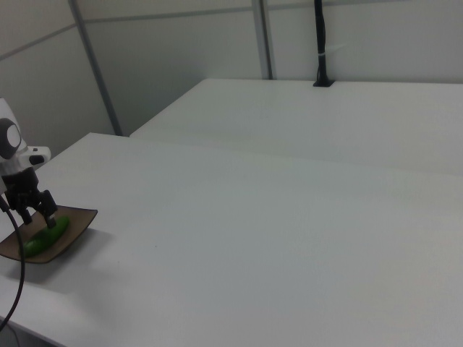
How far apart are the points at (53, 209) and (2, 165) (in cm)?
16.0
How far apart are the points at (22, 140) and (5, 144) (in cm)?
12.1
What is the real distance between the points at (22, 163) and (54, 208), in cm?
13.7
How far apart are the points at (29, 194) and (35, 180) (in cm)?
3.7
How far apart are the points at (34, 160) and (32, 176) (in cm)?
4.9
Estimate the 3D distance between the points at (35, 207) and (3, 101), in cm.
27.0
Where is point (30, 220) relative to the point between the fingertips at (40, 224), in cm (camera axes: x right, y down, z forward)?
-3.6, -0.9, 2.3
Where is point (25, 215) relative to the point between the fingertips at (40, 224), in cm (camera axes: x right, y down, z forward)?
-4.2, -2.4, 0.9
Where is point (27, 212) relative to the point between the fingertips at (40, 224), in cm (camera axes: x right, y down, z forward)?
-3.9, -2.9, 1.4
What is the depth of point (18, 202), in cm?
112.7
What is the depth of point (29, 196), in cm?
110.3
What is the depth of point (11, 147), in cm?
95.9
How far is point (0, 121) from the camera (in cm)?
96.4
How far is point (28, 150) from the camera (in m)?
1.071
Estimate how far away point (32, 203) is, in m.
1.104
